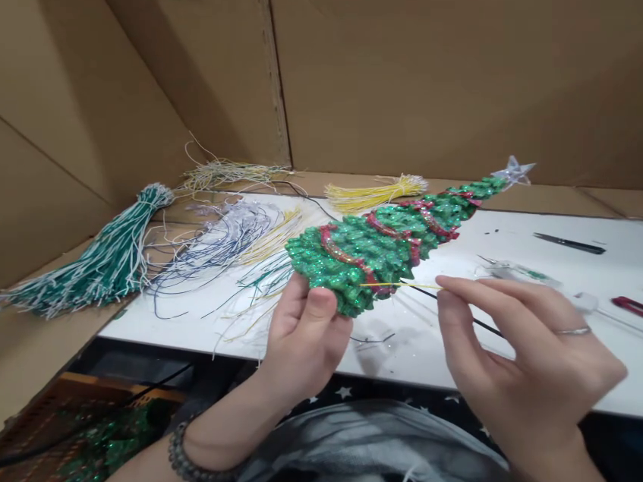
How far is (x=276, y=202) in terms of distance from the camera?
1.715 ft

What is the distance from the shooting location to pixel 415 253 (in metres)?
0.162

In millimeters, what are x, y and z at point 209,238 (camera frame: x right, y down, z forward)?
(-187, -5, 411)

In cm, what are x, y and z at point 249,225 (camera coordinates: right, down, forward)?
(-13.0, -3.7, 44.2)

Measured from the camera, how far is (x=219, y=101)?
53.5 cm

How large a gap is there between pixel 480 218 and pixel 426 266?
0.222m

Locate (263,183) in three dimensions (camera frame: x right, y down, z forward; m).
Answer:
(-0.138, -0.185, 0.585)

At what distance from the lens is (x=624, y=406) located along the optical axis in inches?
8.00

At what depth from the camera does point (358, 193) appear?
1.635 ft

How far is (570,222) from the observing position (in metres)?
0.463

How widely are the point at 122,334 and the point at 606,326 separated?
55.6 centimetres

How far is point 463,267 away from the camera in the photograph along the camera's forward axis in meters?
0.358

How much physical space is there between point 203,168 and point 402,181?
502mm

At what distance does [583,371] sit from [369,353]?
0.184m

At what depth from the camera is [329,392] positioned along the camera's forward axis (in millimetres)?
363

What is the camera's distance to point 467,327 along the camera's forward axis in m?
0.137
